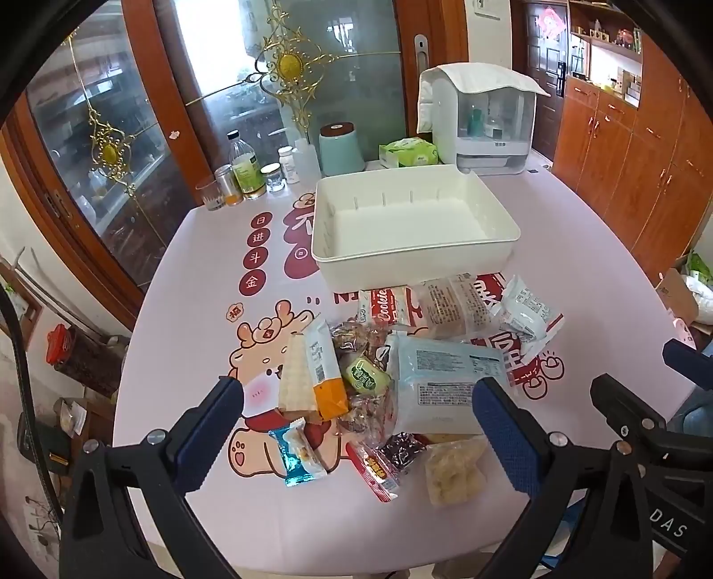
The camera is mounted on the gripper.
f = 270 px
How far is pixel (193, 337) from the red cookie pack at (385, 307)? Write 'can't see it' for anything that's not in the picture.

Around 33 centimetres.

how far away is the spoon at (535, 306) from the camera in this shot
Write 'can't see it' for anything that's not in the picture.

can't see it

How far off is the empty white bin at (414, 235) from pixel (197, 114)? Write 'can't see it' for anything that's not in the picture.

Close to 65 centimetres.

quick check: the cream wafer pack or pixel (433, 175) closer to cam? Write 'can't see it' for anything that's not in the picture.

The nearer one is the cream wafer pack.

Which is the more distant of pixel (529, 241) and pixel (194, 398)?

That would be pixel (529, 241).

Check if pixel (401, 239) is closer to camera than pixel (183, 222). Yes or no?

yes

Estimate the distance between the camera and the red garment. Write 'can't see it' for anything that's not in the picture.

can't see it

